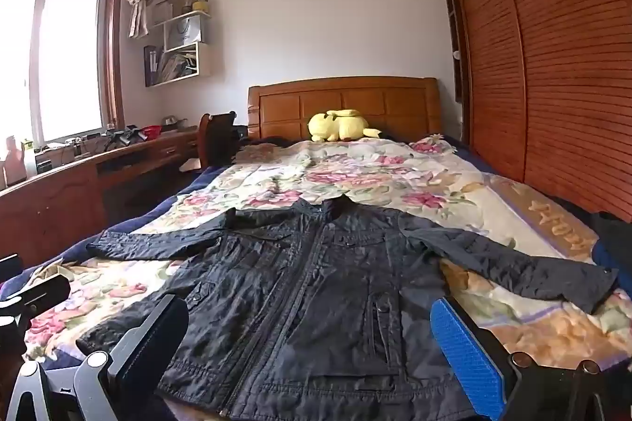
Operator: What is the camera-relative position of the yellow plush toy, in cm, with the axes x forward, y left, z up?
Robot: (175.4, -10.3, 57.1)
